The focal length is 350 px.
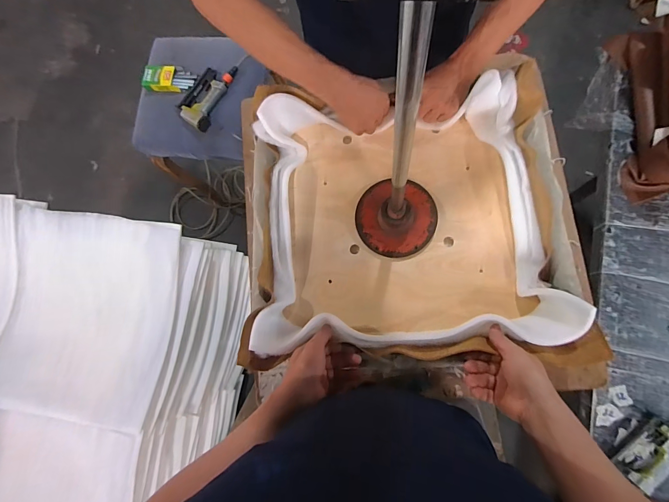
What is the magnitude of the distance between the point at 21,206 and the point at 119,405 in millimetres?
709

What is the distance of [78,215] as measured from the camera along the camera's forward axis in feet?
3.659

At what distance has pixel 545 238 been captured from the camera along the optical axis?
0.590 m

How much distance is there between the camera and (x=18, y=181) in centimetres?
219.0

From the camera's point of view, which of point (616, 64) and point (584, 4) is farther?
point (584, 4)

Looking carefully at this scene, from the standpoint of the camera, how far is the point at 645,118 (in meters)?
0.921

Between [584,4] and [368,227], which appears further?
[584,4]

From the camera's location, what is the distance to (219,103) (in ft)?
3.924

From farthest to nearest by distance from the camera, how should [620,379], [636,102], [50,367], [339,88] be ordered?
1. [50,367]
2. [636,102]
3. [620,379]
4. [339,88]

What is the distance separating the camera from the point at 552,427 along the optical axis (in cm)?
43.6

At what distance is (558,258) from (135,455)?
1.137m

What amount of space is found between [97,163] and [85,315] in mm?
1488

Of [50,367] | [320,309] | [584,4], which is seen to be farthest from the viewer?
[584,4]

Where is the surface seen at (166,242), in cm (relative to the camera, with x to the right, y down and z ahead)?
(-51.2, -2.5, 107.4)

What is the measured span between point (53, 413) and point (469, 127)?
1.324 meters

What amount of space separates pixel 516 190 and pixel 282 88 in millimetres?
456

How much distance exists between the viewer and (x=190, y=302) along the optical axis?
113.6 centimetres

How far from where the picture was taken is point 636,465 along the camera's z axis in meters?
0.801

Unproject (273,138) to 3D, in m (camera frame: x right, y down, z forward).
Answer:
(-0.115, -0.210, 0.659)

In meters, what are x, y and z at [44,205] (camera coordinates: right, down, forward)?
(-0.963, -0.152, 1.174)

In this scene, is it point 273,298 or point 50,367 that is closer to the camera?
point 273,298

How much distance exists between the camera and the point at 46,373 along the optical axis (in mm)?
1057

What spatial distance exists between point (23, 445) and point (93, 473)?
258mm
